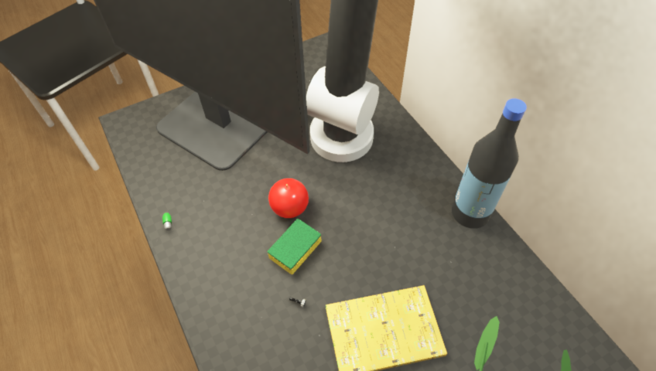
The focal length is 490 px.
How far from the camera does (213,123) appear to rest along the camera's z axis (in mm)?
1114

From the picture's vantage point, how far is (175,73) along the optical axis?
1.033 metres

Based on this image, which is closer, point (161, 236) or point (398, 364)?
point (398, 364)

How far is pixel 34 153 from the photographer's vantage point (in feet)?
7.274

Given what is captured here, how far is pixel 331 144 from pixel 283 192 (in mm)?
177

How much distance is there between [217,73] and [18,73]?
4.398 feet

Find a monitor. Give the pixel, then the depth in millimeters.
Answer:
(221,67), 904 millimeters

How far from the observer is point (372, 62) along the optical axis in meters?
2.534

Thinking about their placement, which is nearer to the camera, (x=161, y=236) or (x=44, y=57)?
(x=161, y=236)

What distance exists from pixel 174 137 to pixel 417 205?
1.802 feet

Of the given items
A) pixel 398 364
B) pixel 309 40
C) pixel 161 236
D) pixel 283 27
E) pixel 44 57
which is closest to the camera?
pixel 283 27

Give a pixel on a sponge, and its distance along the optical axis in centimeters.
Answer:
(294, 246), 91.3 centimeters

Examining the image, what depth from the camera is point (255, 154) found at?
107.4 centimetres

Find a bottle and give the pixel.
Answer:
(489, 169)

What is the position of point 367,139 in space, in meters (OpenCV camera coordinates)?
(0.085, -0.098, 1.048)

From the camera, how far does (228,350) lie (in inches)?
32.77

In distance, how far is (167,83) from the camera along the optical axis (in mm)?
2462

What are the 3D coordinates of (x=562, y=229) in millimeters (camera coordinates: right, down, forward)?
(593, 111, 1250)

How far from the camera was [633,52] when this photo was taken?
88.0 cm

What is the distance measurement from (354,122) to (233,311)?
0.415 meters
